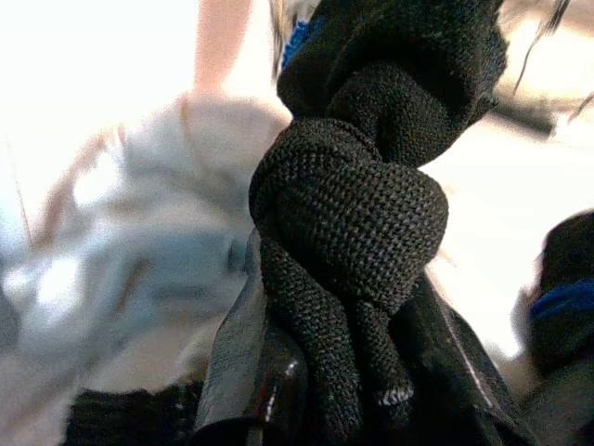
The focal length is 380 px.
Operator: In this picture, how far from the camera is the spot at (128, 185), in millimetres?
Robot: 148 mm
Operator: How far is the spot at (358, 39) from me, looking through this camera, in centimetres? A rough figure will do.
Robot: 7 cm
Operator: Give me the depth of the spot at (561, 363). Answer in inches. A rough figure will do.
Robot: 4 in
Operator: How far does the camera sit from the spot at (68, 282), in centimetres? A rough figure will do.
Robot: 13 cm
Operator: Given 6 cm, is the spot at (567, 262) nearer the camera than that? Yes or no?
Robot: no
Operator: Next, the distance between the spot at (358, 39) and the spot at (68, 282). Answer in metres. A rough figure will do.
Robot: 0.12 m
